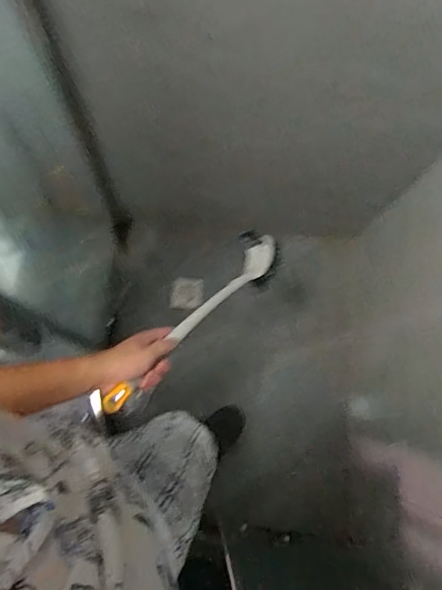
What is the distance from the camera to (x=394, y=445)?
1189mm

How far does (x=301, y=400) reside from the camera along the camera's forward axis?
1441 mm

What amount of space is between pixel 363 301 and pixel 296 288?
23.3 centimetres

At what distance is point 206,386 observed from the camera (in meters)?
1.56

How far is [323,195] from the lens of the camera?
1.29 meters

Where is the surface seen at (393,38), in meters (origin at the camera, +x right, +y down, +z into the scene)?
(0.293, -0.438, 0.811)

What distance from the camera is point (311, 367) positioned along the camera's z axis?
1443 millimetres

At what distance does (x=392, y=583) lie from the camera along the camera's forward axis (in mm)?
1020

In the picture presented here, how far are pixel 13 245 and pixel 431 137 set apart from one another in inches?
39.03

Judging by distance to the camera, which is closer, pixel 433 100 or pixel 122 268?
pixel 433 100

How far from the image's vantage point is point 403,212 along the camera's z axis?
1.23 m

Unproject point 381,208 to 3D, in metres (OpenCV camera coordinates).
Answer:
(0.438, -0.236, 1.285)

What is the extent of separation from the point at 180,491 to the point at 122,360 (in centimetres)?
23.5

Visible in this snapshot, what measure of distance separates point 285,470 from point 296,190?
833 mm

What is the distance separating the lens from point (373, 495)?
3.871 ft

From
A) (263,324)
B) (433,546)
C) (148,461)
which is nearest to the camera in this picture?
(148,461)

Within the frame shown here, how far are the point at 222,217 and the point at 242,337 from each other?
41.2cm

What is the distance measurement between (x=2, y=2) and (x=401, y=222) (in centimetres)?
103.7

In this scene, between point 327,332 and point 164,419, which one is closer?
point 164,419

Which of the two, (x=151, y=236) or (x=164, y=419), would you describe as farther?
(x=151, y=236)

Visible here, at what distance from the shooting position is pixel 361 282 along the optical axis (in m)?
1.38

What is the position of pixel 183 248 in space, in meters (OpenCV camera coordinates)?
(-0.128, -0.155, 1.545)

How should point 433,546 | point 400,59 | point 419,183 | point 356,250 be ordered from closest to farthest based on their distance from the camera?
1. point 400,59
2. point 433,546
3. point 419,183
4. point 356,250
